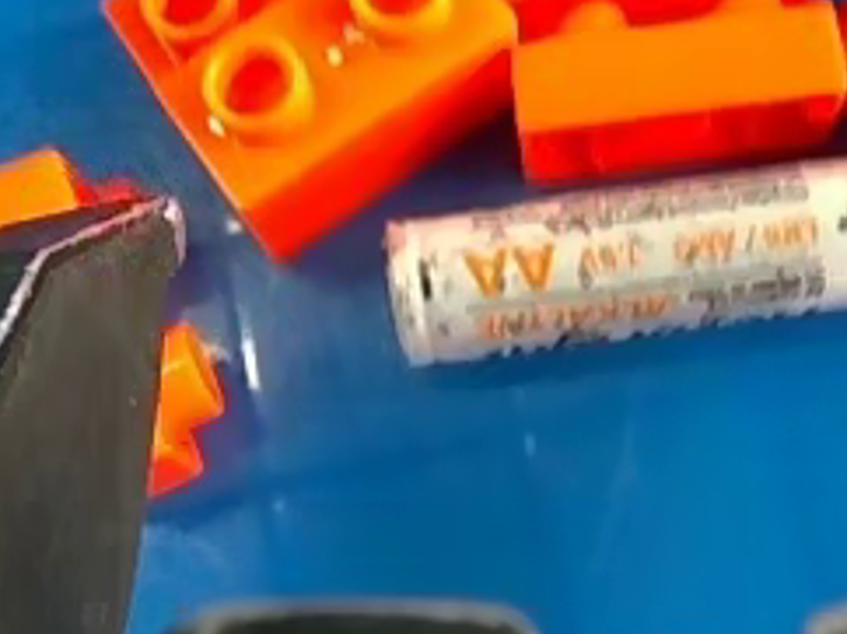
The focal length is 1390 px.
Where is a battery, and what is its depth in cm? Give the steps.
Position in the image: (642, 260)
Opposite edges: (638, 187), (657, 333)
Apparent size = sqrt((657 - 638)**2 + (333 - 187)**2) = 147 px
Physical size ~ 1.4 cm
Distance = focal length * physical size / apparent size = 1390 * 1.4 / 147 = 13.2 cm
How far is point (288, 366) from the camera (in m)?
0.135
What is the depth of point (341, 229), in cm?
14.0
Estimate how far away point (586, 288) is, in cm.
12.5
